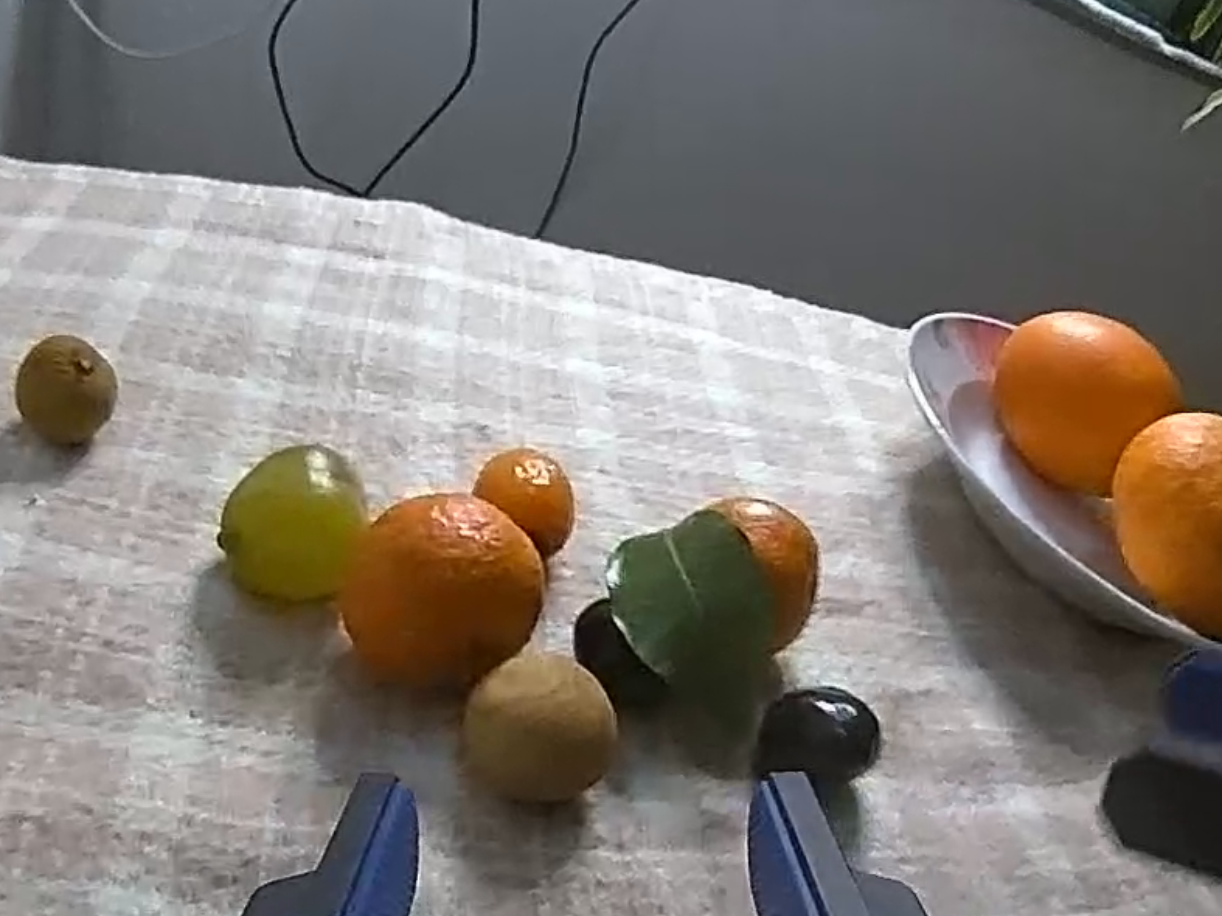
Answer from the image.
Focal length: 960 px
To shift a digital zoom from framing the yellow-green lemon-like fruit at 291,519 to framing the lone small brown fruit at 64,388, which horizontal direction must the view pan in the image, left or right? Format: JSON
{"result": "left"}
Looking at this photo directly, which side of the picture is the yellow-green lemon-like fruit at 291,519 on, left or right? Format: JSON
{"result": "left"}
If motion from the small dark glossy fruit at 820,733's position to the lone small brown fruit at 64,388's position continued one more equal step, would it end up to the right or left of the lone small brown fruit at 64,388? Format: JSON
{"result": "left"}
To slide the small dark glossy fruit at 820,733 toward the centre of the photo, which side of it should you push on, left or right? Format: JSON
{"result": "right"}
